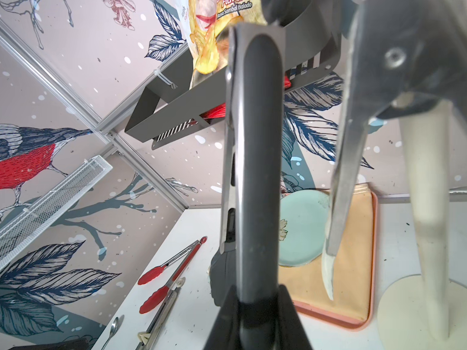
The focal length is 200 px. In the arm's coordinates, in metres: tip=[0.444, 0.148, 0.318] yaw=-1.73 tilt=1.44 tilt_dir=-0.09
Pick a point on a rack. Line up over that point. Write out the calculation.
Rack: at (311, 21)
Spot straight below the gripper: below the picture
Offset right in the picture ≈ 0.086 m
Offset up in the picture ≈ 0.160 m
Picture right, in the arm's axes = (cos(yaw), sin(yaw)) = (cos(-1.73), sin(-1.73)) = (-0.159, -0.987)
Picture up, in the arm's axes = (-sin(yaw), cos(yaw)) = (0.987, -0.159)
Move = offset right × picture right + offset up × picture up = 0.086 × (-0.159, -0.987) + 0.160 × (0.987, -0.159) = (0.144, -0.110) m
Target = tip + move = (0.444, 0.148) + (0.144, -0.110) = (0.588, 0.038) m
Distance to move = √(0.144² + (-0.110)²) = 0.181 m
Lined up already (within 0.02 m)? 0.181 ≥ 0.02, so no
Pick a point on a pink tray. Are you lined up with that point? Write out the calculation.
Pink tray: at (343, 321)
Spot straight below the gripper: below the picture
Offset right in the picture ≈ -0.003 m
Offset up in the picture ≈ 0.095 m
Picture right, in the arm's axes = (cos(yaw), sin(yaw)) = (cos(-1.73), sin(-1.73)) = (-0.159, -0.987)
Picture up, in the arm's axes = (-sin(yaw), cos(yaw)) = (0.987, -0.159)
Move = offset right × picture right + offset up × picture up = -0.003 × (-0.159, -0.987) + 0.095 × (0.987, -0.159) = (0.094, -0.012) m
Target = tip + move = (0.444, 0.148) + (0.094, -0.012) = (0.538, 0.136) m
Distance to move = √(0.094² + (-0.012)²) = 0.095 m
Lined up (within 0.02 m)? 0.095 ≥ 0.02, so no
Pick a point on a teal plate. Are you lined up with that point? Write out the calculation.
Teal plate: at (305, 205)
Spot straight below the gripper: below the picture
Offset right in the picture ≈ -0.010 m
Offset up in the picture ≈ 0.338 m
Picture right, in the arm's axes = (cos(yaw), sin(yaw)) = (cos(-1.73), sin(-1.73)) = (-0.159, -0.987)
Picture up, in the arm's axes = (-sin(yaw), cos(yaw)) = (0.987, -0.159)
Move = offset right × picture right + offset up × picture up = -0.010 × (-0.159, -0.987) + 0.338 × (0.987, -0.159) = (0.335, -0.044) m
Target = tip + move = (0.444, 0.148) + (0.335, -0.044) = (0.779, 0.104) m
Distance to move = √(0.335² + (-0.044)²) = 0.338 m
Lined up (within 0.02 m)? 0.338 ≥ 0.02, so no
